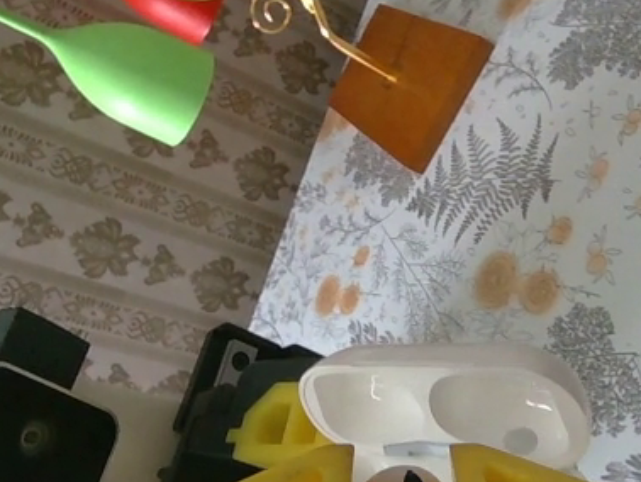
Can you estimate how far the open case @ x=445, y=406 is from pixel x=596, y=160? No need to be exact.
around 32 centimeters
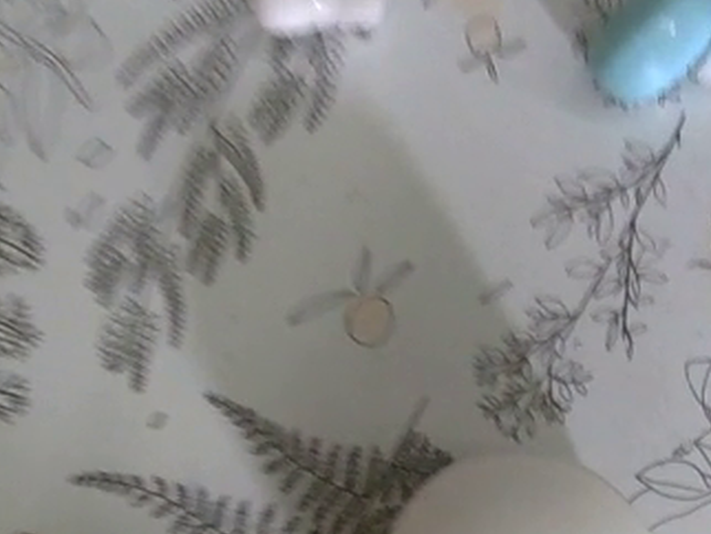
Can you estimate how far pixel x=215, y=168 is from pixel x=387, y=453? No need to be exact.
around 6 centimeters
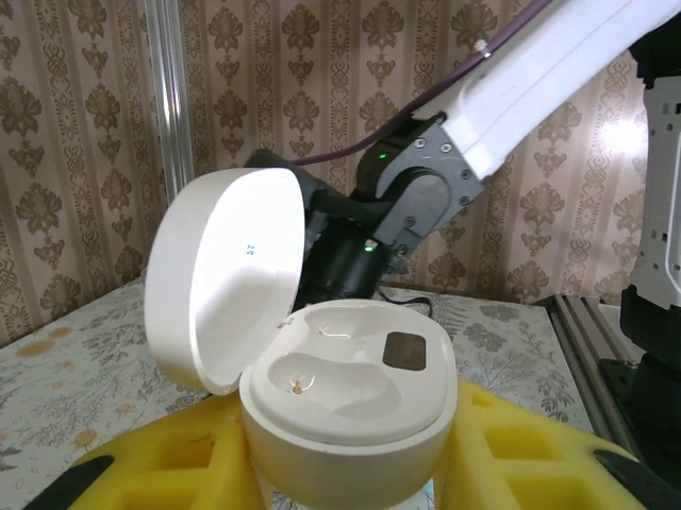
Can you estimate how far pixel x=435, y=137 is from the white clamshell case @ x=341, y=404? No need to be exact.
around 22 centimeters
